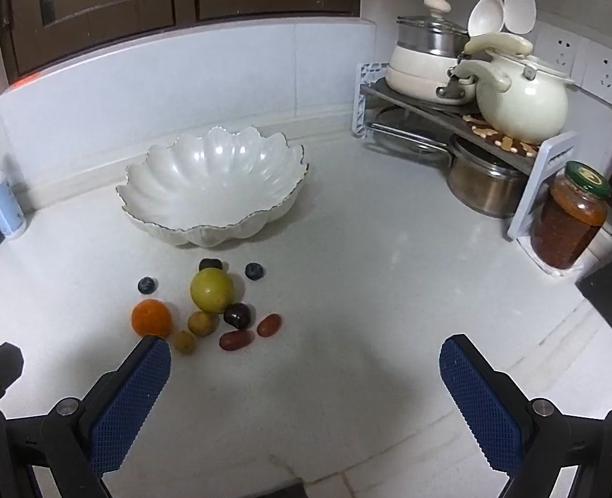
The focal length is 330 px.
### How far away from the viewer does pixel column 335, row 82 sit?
Looks like 633 millimetres.

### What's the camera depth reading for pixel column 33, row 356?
I'd estimate 283 millimetres.

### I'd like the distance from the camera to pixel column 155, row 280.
Around 384 millimetres.

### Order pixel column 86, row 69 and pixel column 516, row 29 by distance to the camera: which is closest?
Pixel column 516, row 29 is nearer.

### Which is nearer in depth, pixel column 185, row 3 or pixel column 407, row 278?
The nearer one is pixel column 407, row 278.

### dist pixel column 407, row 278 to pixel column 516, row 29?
I'd say 431 millimetres.

